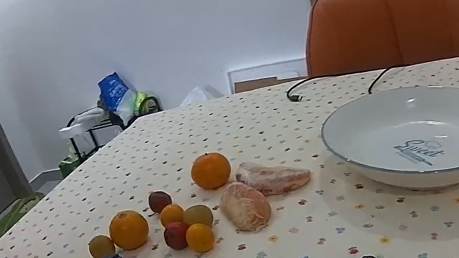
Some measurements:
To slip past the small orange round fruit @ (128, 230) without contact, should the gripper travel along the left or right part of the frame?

right

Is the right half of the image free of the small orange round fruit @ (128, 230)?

yes

